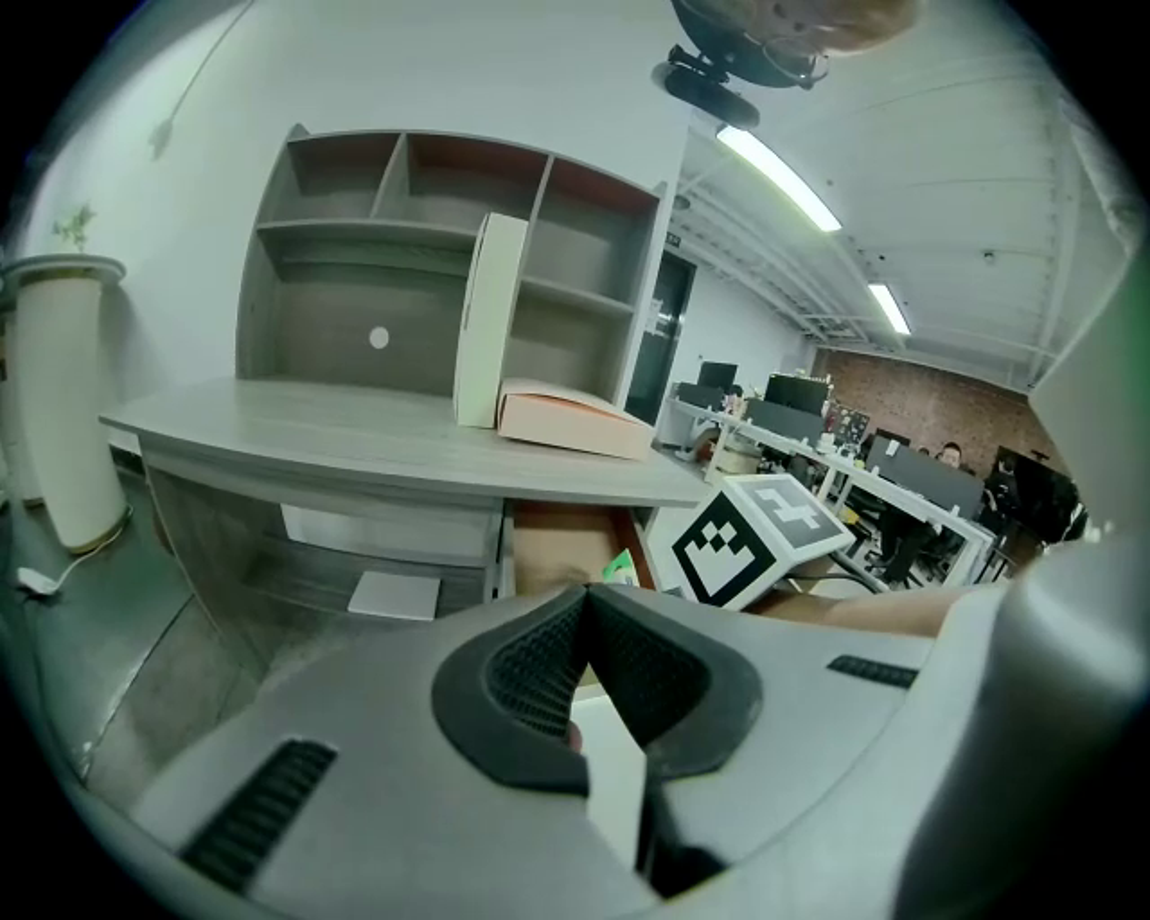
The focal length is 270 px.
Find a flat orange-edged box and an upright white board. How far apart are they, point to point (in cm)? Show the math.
Flat orange-edged box: at (570, 419), depth ≈ 39.1 cm
Upright white board: at (489, 320), depth ≈ 36.8 cm
Difference in the image plane ≈ 19.0 cm
Depth difference = 39.1 − 36.8 = 2.3 cm
Total distance = √(difference in the image plane² + depth difference²) = √(19.0² + 2.3²) = 19.1 cm
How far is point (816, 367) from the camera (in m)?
4.010
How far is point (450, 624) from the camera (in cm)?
7.3
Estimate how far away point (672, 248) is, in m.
2.868
